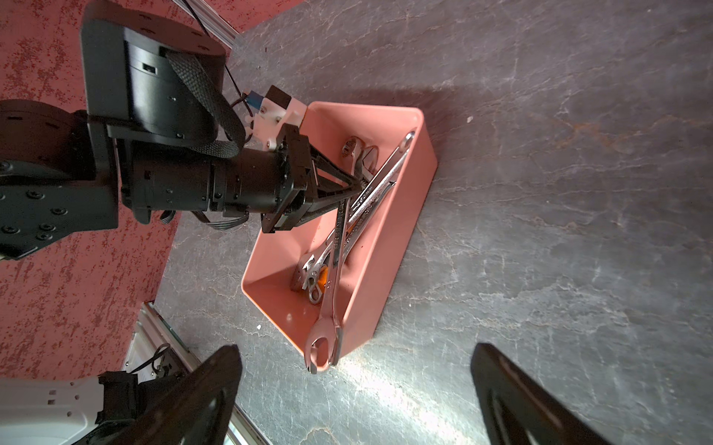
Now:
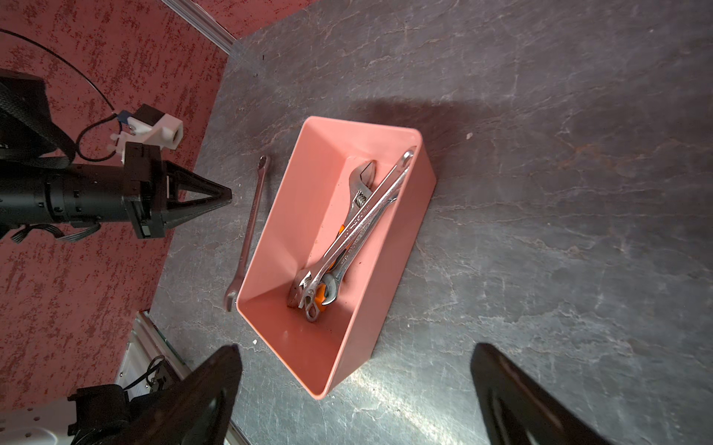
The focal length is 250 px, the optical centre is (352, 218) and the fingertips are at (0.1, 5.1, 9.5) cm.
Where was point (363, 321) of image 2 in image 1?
[364, 302]
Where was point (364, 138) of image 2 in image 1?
[366, 121]
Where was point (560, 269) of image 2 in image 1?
[559, 245]
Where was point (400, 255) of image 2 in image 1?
[401, 237]
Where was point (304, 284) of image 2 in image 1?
[308, 267]
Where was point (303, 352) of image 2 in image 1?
[306, 333]
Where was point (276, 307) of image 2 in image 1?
[280, 290]
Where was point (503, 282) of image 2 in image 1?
[502, 259]
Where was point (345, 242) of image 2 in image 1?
[347, 225]
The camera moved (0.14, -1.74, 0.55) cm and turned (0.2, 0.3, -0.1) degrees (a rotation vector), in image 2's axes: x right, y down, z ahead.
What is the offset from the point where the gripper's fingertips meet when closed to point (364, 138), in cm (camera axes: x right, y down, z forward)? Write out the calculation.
Match in image 1: (366, 121)
Lens distortion: small, but non-square pixels can throw off triangulation
Depth by eye ≈ 27.7 cm
Right of the camera ≈ 1.3 cm
Down from the camera ≈ -8.3 cm
From the fingertips = (right, down, depth) − fingertips = (1.3, -8.3, 27.7) − (0.1, 5.1, 9.5) = (1.2, -13.4, 18.2) cm
Would the fingertips close on that exact spot? no
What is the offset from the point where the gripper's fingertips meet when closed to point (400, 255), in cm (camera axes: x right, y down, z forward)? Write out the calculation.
Match in image 1: (401, 237)
Lens distortion: small
Corrected for the turn = (401, 237) rotated by (-0.2, -0.3, 0.1) degrees = (400, 238)
Parallax in y = 238 − 255 = -17 px
Pixels from centre = 238 − 218 = 20 px
Depth = (focal length × move down − pixels from centre × move ahead) / parallax = (250 × (-1.74) − 20 × 0.55) / (-17) = (-435 − 11) / (-17) = -446 / (-17) = 26.2 cm
Right of the camera ≈ 5.1 cm
Down from the camera ≈ 3.6 cm
From the fingertips = (right, down, depth) − fingertips = (5.1, 3.6, 26.2) − (0.1, 5.1, 9.5) = (5.0, -1.5, 16.7) cm
Would the fingertips close on that exact spot? no
